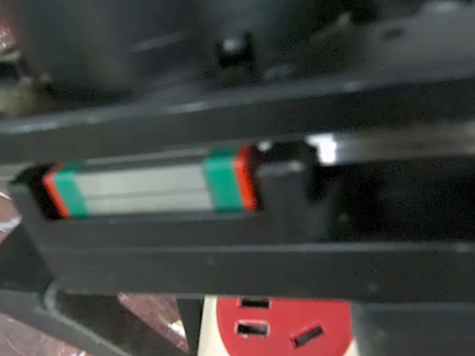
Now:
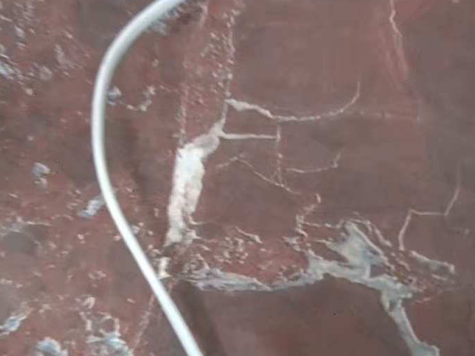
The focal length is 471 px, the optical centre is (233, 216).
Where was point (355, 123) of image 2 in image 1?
out of view
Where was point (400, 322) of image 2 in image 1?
out of view
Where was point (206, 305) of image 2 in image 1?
out of view
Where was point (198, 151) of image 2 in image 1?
out of view
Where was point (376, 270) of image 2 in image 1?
out of view
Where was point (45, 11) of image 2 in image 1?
out of view
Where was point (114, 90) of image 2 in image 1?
out of view
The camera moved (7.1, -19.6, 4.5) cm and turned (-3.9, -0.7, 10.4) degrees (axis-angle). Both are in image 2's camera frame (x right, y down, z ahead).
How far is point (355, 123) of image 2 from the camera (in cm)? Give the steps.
Same point in image 1: out of view, so can't triangulate
Depth by eye ≈ 15.5 cm
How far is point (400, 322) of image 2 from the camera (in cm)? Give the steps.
Same point in image 1: out of view, so can't triangulate
Depth by eye ≈ 13.8 cm
